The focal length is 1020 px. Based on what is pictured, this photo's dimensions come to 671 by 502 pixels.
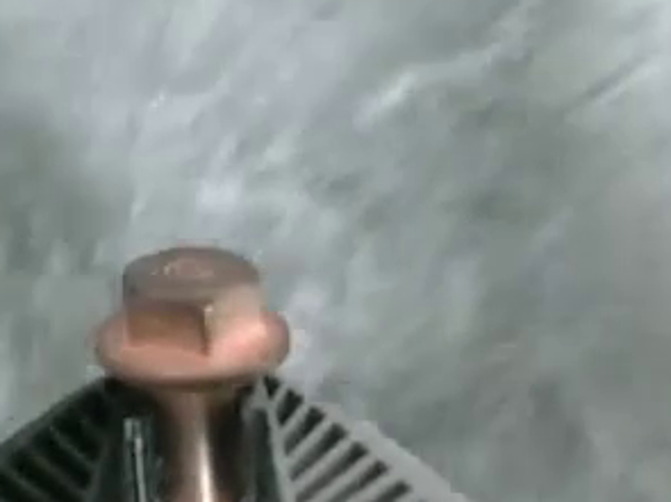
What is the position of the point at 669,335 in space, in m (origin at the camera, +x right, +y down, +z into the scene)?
(0.060, 0.015, 0.192)

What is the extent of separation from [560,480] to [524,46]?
76 mm

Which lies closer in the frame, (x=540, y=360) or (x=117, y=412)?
(x=117, y=412)

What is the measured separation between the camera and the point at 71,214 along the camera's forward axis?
15.8 cm

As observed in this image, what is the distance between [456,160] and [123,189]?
0.057 m

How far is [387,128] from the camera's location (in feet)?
0.571

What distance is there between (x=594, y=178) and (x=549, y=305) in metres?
0.024

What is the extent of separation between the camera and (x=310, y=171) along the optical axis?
17.0 centimetres

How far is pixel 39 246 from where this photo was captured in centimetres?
15.6

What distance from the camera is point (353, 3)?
0.564 feet

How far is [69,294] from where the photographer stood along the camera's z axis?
0.158 meters

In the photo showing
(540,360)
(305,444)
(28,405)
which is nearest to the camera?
(305,444)

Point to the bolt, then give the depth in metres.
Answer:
(192, 319), 0.119 metres

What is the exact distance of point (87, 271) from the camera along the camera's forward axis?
0.159 meters

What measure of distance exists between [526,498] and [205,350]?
3.35 inches

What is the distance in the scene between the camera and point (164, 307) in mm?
119

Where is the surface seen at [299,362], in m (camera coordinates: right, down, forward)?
(-0.006, 0.018, 0.170)

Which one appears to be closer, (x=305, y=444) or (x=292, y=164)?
(x=305, y=444)
